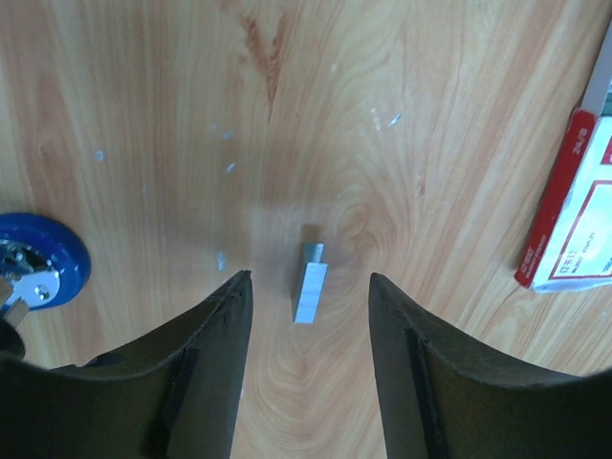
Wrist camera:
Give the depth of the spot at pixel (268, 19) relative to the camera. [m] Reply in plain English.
The range from the camera to the spot at pixel (268, 19) is 0.112 m.
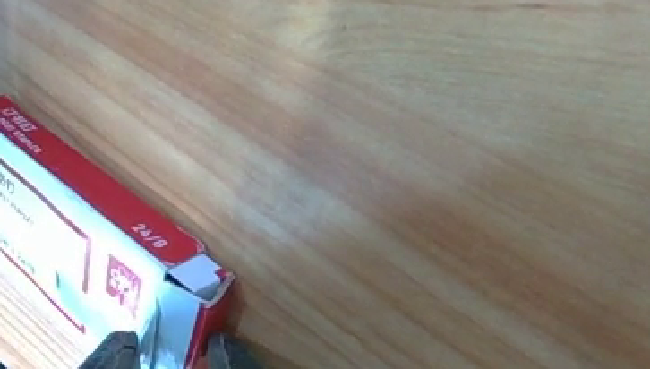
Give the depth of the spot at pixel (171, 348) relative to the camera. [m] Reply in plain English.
The range from the camera to the spot at pixel (171, 348) is 0.140 m.
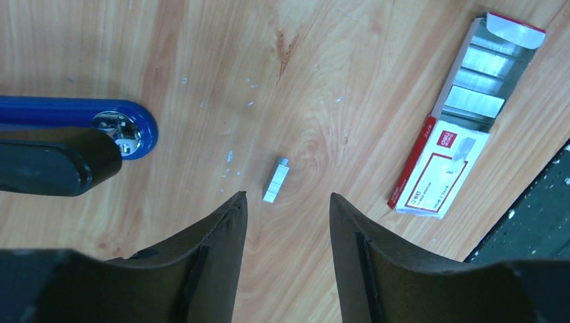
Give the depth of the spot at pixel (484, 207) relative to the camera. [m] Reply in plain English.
The range from the camera to the spot at pixel (484, 207) is 0.220 m.
